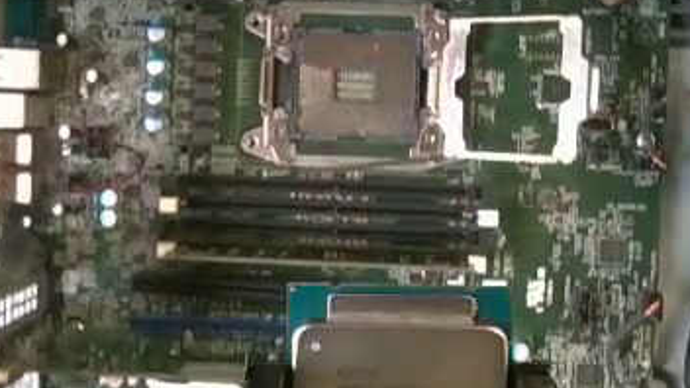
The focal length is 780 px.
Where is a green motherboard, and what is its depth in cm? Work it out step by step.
Position in the image: (404, 87)
Opposite edges: (55, 164), (667, 164)
Apparent span = 667 - 55 = 612 px
Real span ≈ 28.3 cm
Distance from the camera = focal length * real span / apparent span = 780 * 28.3 / 612 = 36.1 cm
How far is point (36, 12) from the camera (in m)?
0.358
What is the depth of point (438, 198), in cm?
35.8
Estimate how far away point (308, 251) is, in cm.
36.0
